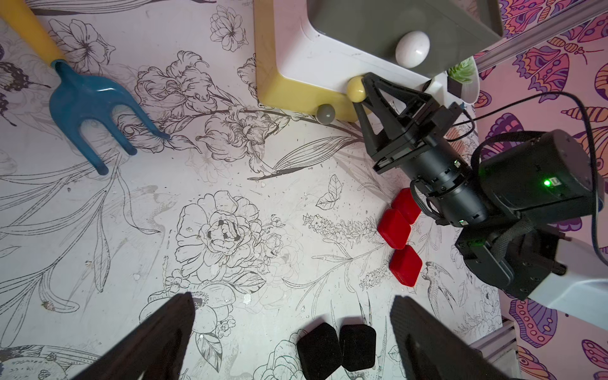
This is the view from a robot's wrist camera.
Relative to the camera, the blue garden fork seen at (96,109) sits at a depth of 8.9 inches.
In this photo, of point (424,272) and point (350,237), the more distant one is point (424,272).
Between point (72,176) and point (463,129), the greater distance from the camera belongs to point (463,129).
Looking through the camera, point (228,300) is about 10.6 inches away.
